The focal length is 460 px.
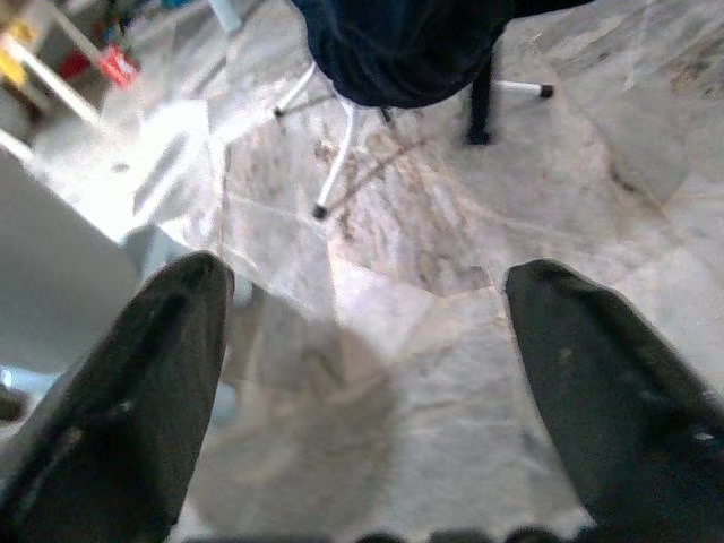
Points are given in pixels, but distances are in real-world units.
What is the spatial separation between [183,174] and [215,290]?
1.453 meters

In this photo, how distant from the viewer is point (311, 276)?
3.315ft

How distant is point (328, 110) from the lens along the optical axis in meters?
1.290

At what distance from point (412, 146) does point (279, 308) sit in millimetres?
490

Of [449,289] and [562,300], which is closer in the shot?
[562,300]

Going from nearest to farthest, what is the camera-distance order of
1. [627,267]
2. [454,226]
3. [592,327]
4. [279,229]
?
1. [592,327]
2. [627,267]
3. [454,226]
4. [279,229]

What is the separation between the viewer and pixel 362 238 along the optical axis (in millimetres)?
1010

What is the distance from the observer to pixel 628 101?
3.032ft

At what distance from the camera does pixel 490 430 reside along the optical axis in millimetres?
739

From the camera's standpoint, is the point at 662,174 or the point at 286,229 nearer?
the point at 662,174

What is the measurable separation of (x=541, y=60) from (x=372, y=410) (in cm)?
88.3

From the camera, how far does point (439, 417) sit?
0.778 m

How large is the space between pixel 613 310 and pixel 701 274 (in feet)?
2.682

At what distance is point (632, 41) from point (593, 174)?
373 millimetres

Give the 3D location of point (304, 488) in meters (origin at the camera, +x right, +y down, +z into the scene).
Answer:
(-0.103, 0.396, 0.807)

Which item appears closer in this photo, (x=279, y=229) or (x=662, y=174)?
(x=662, y=174)

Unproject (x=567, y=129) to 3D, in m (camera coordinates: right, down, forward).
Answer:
(0.422, -0.279, 0.946)

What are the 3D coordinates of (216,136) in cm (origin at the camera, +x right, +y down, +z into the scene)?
(-46.5, -40.6, 145.1)

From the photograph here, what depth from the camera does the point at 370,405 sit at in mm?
828

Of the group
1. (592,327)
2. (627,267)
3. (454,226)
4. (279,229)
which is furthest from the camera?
(279,229)

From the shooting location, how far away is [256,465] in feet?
2.794

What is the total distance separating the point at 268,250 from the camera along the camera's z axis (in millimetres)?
1101

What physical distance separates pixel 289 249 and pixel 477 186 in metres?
0.450
